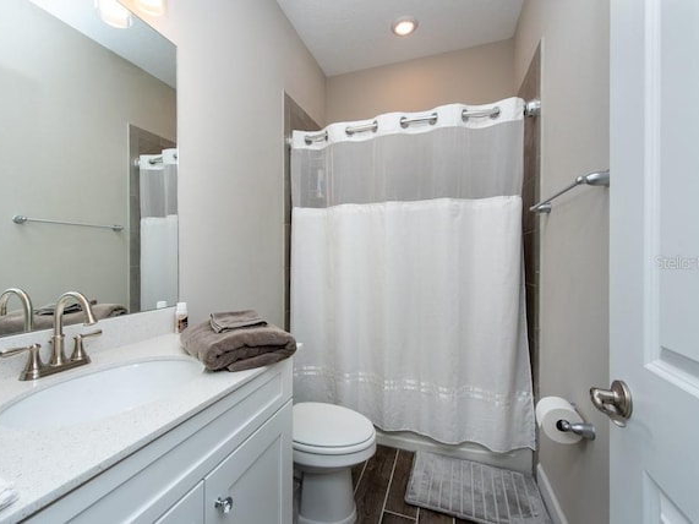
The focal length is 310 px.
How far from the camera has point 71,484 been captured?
40 cm

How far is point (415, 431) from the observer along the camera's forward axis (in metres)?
1.77

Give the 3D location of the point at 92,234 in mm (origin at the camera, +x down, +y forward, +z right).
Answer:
(-85, 930, -802)

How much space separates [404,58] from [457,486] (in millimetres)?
2663

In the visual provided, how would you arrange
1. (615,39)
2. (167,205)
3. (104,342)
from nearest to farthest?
1. (615,39)
2. (104,342)
3. (167,205)

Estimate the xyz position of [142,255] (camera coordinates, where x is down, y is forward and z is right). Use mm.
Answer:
(-23, 1054, -727)

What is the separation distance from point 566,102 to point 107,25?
1633 mm

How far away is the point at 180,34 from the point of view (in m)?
1.17

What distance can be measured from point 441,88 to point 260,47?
1282 millimetres

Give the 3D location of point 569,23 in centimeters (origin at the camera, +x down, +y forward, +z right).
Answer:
(-87, 118, 80)

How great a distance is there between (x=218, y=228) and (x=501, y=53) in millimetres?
2161

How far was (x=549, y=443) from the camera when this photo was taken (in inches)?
57.4

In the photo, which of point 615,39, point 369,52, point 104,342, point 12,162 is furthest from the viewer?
point 369,52

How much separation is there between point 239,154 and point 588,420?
173 cm

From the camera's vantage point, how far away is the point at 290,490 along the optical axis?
41.4 inches

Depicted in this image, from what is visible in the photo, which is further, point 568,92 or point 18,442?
point 568,92

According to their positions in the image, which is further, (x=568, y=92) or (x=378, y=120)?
(x=378, y=120)

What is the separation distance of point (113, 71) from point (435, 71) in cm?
200

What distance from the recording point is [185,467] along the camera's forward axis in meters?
0.61

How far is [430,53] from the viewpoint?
7.29 ft

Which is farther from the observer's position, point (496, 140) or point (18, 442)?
point (496, 140)

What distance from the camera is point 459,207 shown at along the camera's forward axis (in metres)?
1.65

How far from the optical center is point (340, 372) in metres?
1.84
